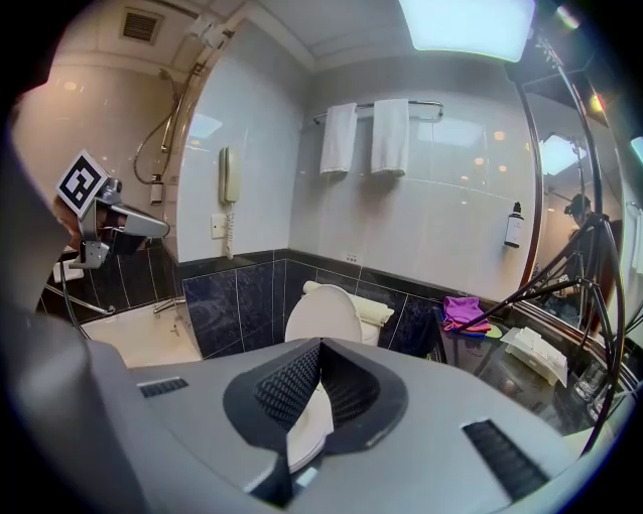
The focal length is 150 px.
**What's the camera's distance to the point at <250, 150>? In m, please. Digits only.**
0.553

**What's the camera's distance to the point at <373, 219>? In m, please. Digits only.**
0.632

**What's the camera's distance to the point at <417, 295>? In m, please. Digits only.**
0.571

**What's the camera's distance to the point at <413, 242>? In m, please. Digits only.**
0.559

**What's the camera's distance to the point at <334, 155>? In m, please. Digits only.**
0.581

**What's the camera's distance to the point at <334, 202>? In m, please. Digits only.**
0.716

